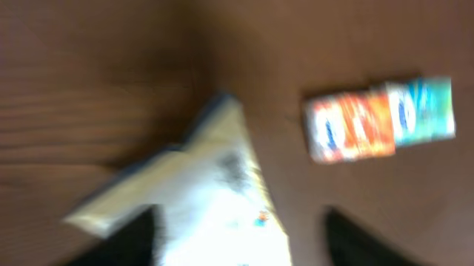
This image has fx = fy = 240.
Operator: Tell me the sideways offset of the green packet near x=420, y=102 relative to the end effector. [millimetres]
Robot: I'd say 174 mm right.
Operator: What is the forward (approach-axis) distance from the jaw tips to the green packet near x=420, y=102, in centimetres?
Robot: Around 14.7 cm to go.
